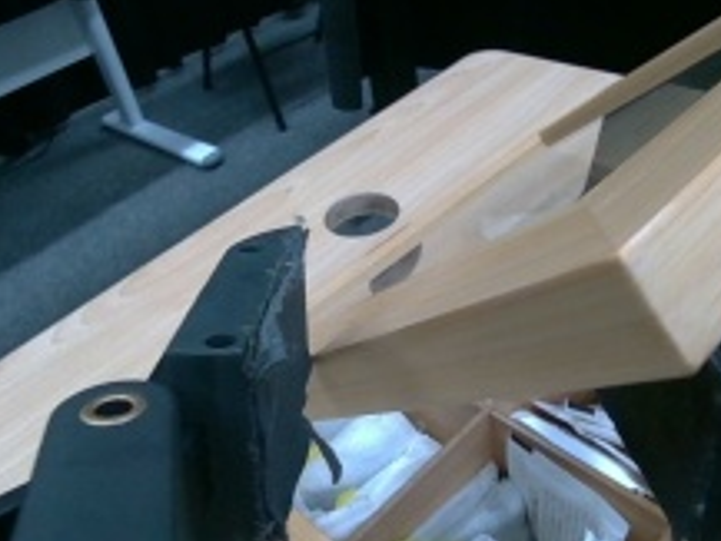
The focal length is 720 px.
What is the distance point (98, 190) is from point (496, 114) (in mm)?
1574

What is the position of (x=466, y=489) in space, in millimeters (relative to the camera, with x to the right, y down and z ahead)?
(36, 74, 239)

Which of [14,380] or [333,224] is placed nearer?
[14,380]

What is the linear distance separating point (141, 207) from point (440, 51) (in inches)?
32.21

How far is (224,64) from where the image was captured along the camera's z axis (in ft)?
7.92

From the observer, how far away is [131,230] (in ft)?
5.72

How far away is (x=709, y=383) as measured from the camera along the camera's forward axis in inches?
3.04

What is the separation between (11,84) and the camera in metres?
1.88

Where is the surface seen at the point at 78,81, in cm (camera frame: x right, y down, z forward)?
(-84.3, -56.6, 224.7)

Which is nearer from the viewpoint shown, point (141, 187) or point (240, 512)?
point (240, 512)

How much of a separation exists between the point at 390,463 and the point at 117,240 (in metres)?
1.57

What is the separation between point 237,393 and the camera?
3.18 inches

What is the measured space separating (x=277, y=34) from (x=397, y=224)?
7.307 feet

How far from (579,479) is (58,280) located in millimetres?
1601

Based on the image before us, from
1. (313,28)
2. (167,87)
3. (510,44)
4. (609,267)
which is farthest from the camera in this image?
(313,28)

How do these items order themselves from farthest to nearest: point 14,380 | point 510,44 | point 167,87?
point 167,87 → point 510,44 → point 14,380

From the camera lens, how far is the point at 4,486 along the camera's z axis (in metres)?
0.35

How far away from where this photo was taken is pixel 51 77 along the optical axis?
2.19m

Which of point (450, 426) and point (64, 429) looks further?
point (450, 426)

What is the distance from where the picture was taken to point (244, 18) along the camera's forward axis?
2138 millimetres

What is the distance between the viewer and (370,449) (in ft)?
0.88

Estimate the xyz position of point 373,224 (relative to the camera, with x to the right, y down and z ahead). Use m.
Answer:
(0.009, -0.029, 0.466)

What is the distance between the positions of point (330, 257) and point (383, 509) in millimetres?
242
